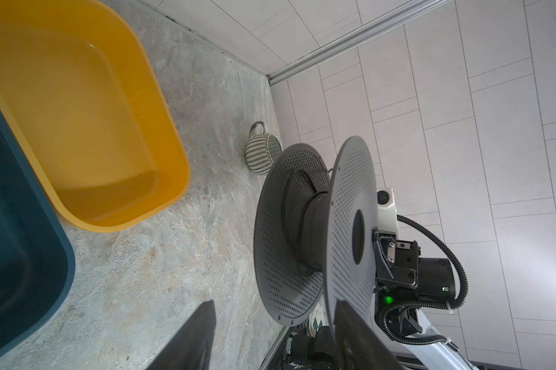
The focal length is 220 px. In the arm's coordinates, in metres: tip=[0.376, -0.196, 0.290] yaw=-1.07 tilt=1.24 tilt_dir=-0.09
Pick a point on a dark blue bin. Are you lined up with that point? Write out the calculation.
Dark blue bin: at (21, 284)
Spot straight below the gripper: (65, 306)
Gap right in the image: about -0.022 m
Gap up in the image: about 0.019 m
Image right, in the arm's axes = (cos(yaw), sin(yaw)) = (cos(-1.07), sin(-1.07)) = (0.480, -0.877)
Image up, in the arm's axes = (-sin(yaw), cos(yaw)) = (0.877, 0.480)
Move = gap right * image right + gap up * image up = -0.022 * (0.480, -0.877) + 0.019 * (0.877, 0.480) = (0.006, 0.028) m
New position = tip + move = (0.376, -0.196) + (0.006, 0.028) = (0.382, -0.168) m
Distance to move = sqrt(0.006^2 + 0.028^2) = 0.029 m
Lined up (within 0.02 m)? 0.029 >= 0.02, so no
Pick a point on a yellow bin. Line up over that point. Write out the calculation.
Yellow bin: at (59, 55)
Spot straight below the gripper: (65, 306)
Gap right in the image: about -0.072 m
Gap up in the image: about 0.260 m
Image right, in the arm's axes = (cos(yaw), sin(yaw)) = (cos(-1.07), sin(-1.07)) = (0.480, -0.877)
Image up, in the arm's axes = (-sin(yaw), cos(yaw)) = (0.877, 0.480)
Move = gap right * image right + gap up * image up = -0.072 * (0.480, -0.877) + 0.260 * (0.877, 0.480) = (0.193, 0.188) m
New position = tip + move = (0.376, -0.196) + (0.193, 0.188) = (0.569, -0.008) m
Distance to move = sqrt(0.193^2 + 0.188^2) = 0.269 m
Lined up before moving (within 0.02 m)? 0.269 >= 0.02, so no
